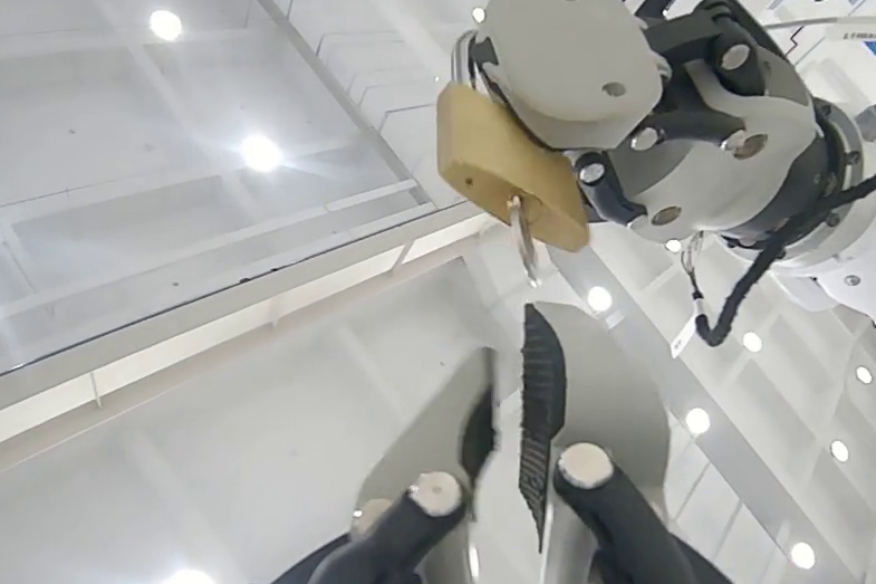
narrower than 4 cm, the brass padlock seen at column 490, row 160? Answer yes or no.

Yes

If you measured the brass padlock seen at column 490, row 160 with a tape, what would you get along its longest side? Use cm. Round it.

around 5 cm

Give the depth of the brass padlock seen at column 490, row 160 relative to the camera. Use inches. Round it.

Somewhere near 5 in.

